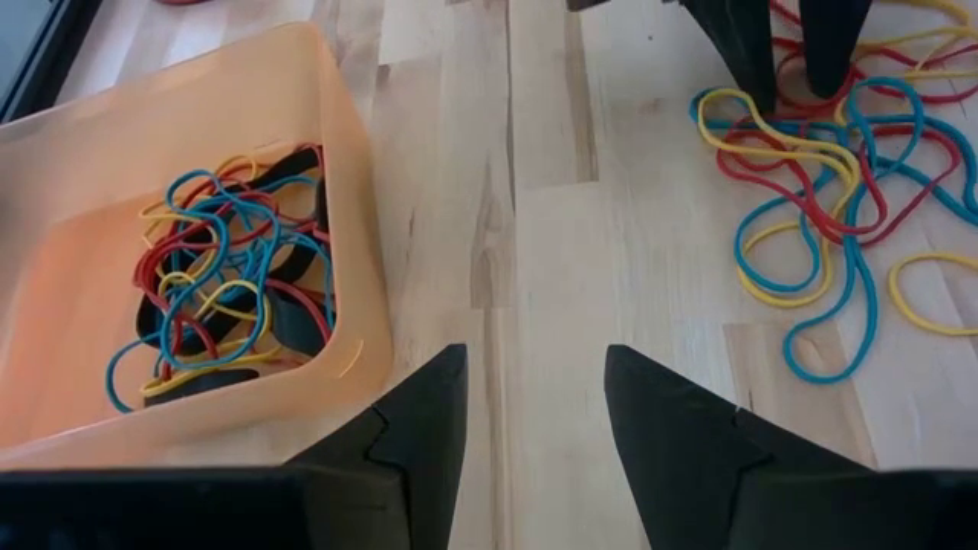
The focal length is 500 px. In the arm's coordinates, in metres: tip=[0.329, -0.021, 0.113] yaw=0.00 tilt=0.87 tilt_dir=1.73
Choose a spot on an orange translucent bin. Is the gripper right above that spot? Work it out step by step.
Orange translucent bin: at (252, 100)
Spot straight below the gripper: (568, 450)
Gap right in the image: about -0.156 m
Gap up in the image: about 0.183 m
Image right, in the arm's axes = (cos(yaw), sin(yaw)) = (cos(0.00), sin(0.00)) = (1.000, 0.000)
Image up, in the arm's axes = (-sin(yaw), cos(yaw)) = (0.000, 1.000)
Move = gap right * image right + gap up * image up = -0.156 * (1.000, 0.000) + 0.183 * (0.000, 1.000) = (-0.156, 0.183) m
New position = tip + move = (0.329, -0.021) + (-0.156, 0.183) = (0.173, 0.162) m
Distance to move = sqrt((-0.156)^2 + 0.183^2) = 0.240 m
Lined up (within 0.02 m)? 0.240 >= 0.02, so no
